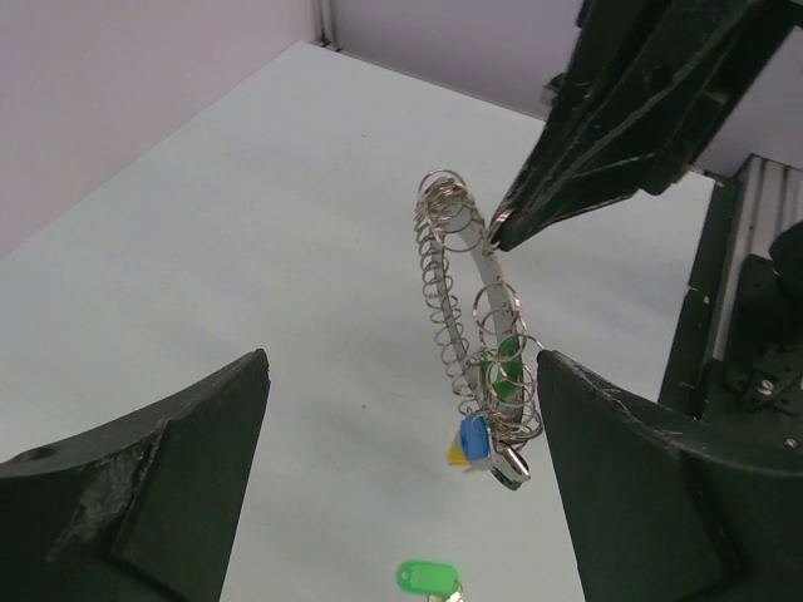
Compute the lateral displacement of the green-tagged key seen at (417, 576) from the center of the fingertips. (in centimetres) Format: JSON Count left as positive.
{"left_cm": -1.1}

